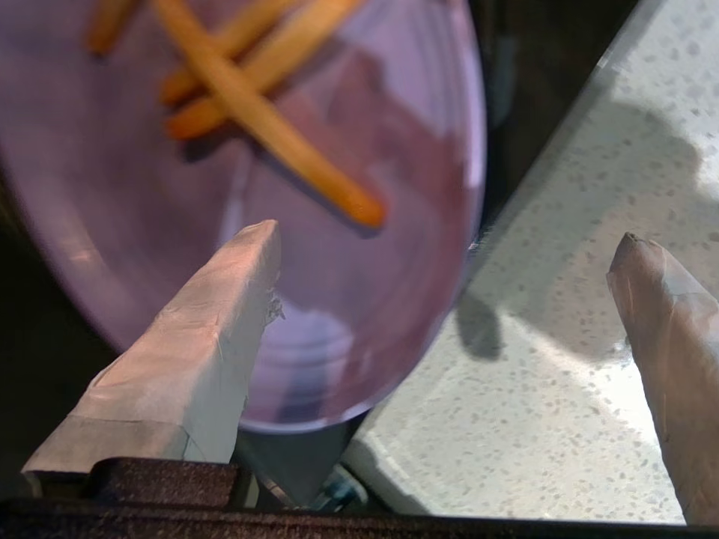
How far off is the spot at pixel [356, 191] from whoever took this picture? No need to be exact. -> 15 cm
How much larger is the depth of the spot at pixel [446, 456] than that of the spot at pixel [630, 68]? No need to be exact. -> 10 cm
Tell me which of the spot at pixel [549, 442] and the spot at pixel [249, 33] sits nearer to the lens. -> The spot at pixel [249, 33]
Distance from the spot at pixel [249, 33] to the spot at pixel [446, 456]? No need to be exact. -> 21 cm
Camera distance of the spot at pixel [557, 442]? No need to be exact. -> 21 cm
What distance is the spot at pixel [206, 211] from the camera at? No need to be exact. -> 20 cm
